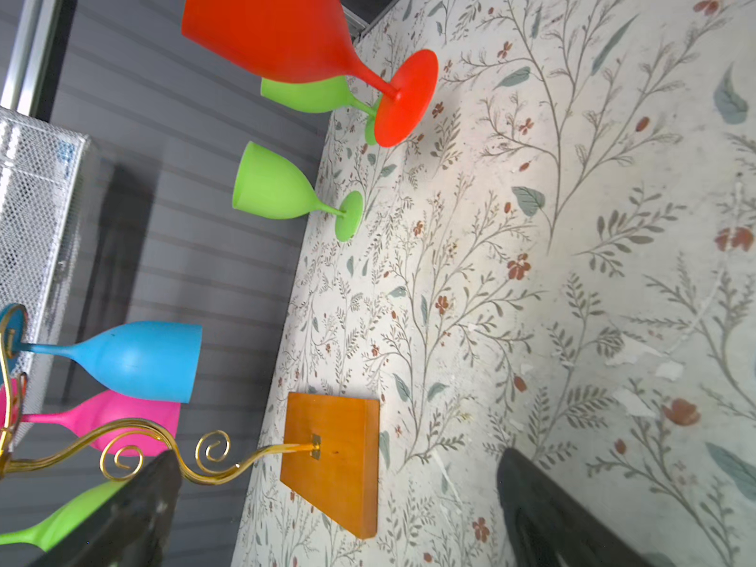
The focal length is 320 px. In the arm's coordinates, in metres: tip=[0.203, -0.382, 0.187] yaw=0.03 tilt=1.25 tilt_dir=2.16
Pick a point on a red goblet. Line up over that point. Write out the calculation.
Red goblet: pixel (281, 38)
Where the gripper would land: (603, 460)
Offset right in the picture ≈ -0.019 m
Offset up in the picture ≈ 0.214 m
Picture right, in the arm's axes = (cos(yaw), sin(yaw)) = (cos(0.03), sin(0.03)) = (1.000, 0.030)
Picture up, in the arm's axes = (-sin(yaw), cos(yaw)) = (-0.030, 1.000)
Move = offset right × picture right + offset up × picture up = -0.019 × (1.000, 0.030) + 0.214 × (-0.030, 1.000) = (-0.025, 0.213) m
Goal = tip + move = (0.203, -0.382) + (-0.025, 0.213) = (0.178, -0.169) m
Length of the move = √((-0.025)² + 0.213²) = 0.214 m
Lined up already (within 0.02 m)? 0.214 ≥ 0.02, so no
